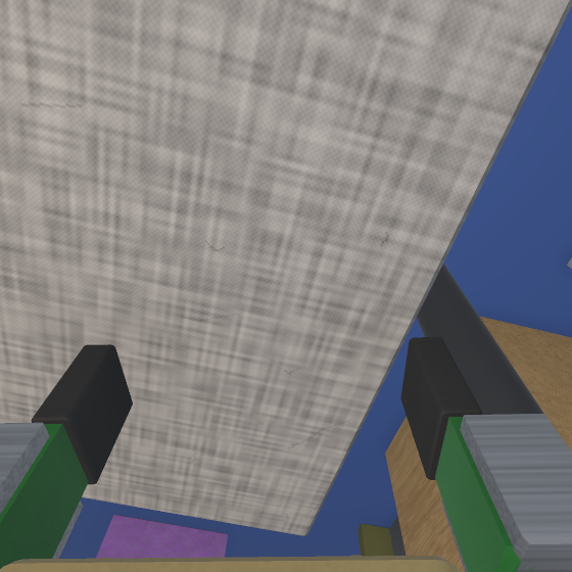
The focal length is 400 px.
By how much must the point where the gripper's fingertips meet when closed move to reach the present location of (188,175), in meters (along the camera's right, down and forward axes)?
(-0.018, -0.052, -0.015)

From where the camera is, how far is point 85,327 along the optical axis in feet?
0.407

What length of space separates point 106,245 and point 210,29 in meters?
0.060

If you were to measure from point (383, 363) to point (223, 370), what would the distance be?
0.169 ft

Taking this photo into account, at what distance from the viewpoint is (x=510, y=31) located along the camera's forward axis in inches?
3.21

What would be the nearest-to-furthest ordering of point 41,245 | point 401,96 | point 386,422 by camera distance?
point 401,96 → point 41,245 → point 386,422

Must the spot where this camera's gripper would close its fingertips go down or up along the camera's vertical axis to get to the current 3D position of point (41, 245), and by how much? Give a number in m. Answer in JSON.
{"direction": "up", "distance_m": 0.036}

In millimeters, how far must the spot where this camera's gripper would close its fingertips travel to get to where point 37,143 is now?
82

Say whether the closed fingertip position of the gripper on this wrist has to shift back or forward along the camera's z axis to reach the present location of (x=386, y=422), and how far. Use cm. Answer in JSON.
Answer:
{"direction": "forward", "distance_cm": 131.8}

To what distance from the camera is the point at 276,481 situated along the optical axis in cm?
15.9

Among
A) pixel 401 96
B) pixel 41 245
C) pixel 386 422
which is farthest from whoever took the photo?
pixel 386 422

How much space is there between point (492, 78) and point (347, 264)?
0.174 ft

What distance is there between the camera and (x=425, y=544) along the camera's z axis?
3.660 feet

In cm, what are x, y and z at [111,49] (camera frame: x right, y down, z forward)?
(-3.7, -5.1, 8.6)

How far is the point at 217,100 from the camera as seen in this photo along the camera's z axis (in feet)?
0.296

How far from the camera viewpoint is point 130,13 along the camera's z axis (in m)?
0.083

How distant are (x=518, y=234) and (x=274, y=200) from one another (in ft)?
3.755

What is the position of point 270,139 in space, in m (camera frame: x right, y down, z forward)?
(-0.004, -0.034, 0.094)

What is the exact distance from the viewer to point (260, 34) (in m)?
0.084

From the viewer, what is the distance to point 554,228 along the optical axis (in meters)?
1.046

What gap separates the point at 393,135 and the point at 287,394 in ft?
0.285

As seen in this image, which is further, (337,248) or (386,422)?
(386,422)

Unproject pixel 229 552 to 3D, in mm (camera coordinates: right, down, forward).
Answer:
(-272, 1274, 1918)

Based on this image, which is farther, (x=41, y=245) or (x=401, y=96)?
(x=41, y=245)

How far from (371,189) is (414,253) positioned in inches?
0.86

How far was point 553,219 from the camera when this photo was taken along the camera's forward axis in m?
1.034
